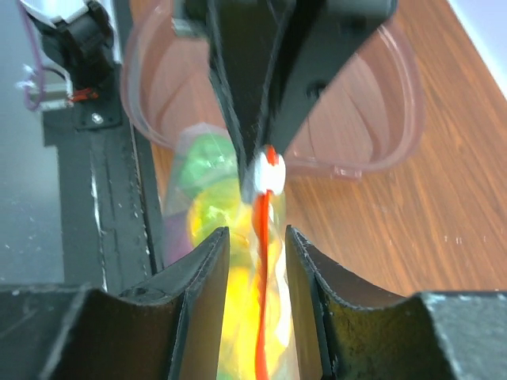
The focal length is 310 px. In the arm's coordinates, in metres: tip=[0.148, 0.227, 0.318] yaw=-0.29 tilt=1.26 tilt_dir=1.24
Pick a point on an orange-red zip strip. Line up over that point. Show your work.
Orange-red zip strip: at (261, 207)
Where the gripper would land: (256, 232)
Gap right in the picture ≈ 0.000 m
Gap up in the picture ≈ 0.007 m
Picture right, in the arm's axes = (cos(yaw), sin(yaw)) = (cos(-0.29), sin(-0.29)) = (0.958, -0.286)
Picture up, in the arm's axes = (-sin(yaw), cos(yaw)) = (0.286, 0.958)
Move = gap right × picture right + gap up × picture up = 0.000 × (0.958, -0.286) + 0.007 × (0.286, 0.958) = (0.002, 0.007) m
Target = tip + move = (0.148, 0.227) + (0.002, 0.007) = (0.150, 0.234) m
Distance to move = √(0.002² + 0.007²) = 0.007 m
Lined up already (within 0.02 m)? 0.007 < 0.02, so yes
